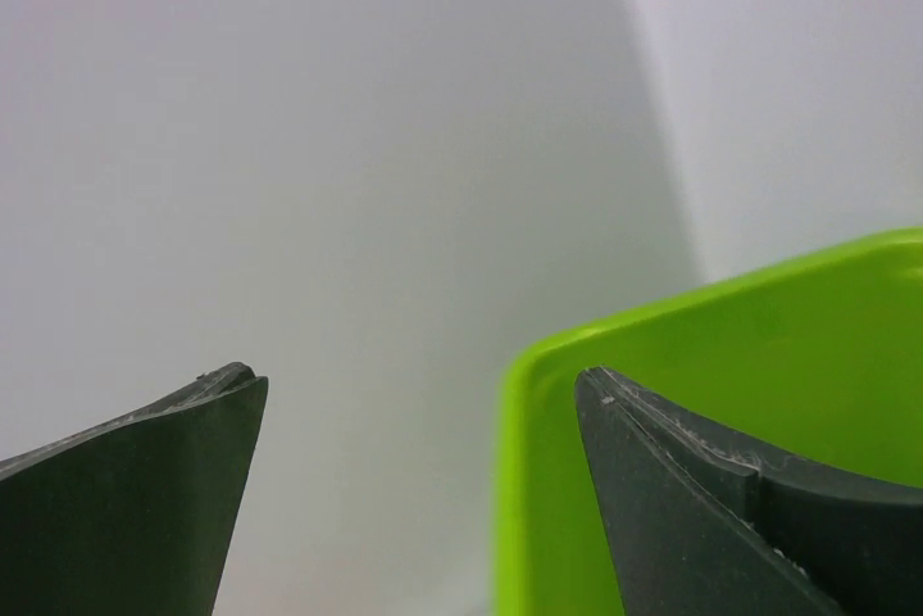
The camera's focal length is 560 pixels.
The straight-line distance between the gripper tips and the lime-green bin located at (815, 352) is 36 centimetres.
